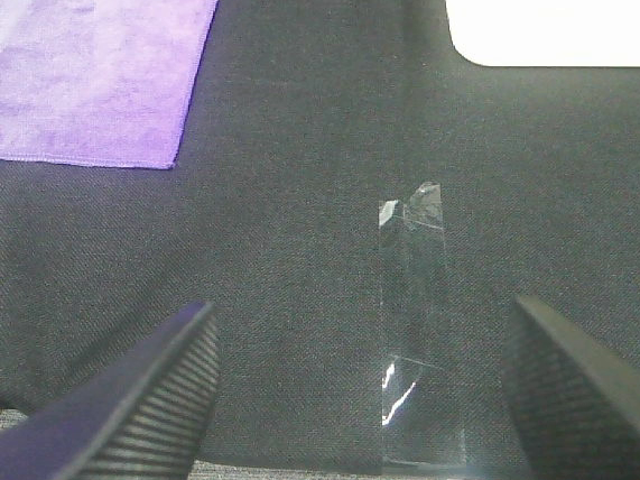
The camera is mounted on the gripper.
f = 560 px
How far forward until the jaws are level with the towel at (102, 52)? About 38.4 cm
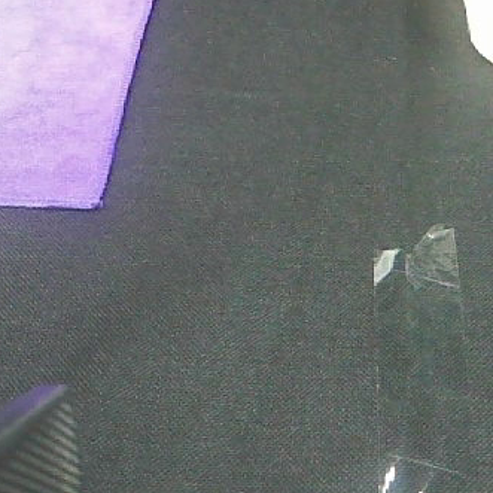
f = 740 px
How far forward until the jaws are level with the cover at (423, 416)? About 18.9 cm
